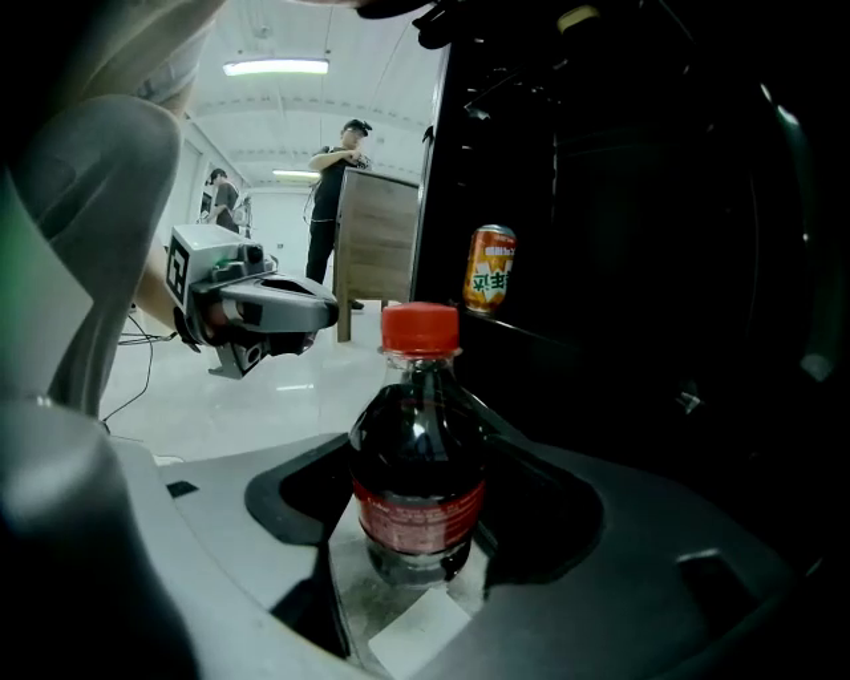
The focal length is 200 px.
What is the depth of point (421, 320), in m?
0.093
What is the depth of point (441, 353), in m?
0.094
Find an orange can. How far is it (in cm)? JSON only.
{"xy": [489, 271], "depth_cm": 25.7}
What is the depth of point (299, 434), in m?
0.329
